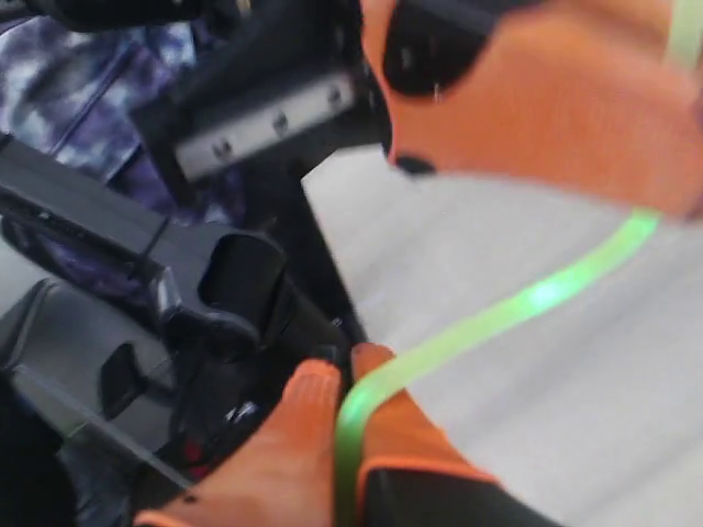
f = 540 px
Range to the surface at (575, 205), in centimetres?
The camera is 50.9 cm from the surface at (575, 205).

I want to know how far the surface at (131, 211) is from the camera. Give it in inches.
It's roughly 16.2 in from the lens.

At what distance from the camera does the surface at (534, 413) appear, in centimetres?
The camera is 39.4 cm from the surface at (534, 413).

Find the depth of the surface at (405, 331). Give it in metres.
0.532 m.

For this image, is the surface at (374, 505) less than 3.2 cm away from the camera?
no

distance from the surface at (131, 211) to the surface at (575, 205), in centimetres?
Somewhere around 38.8 cm.

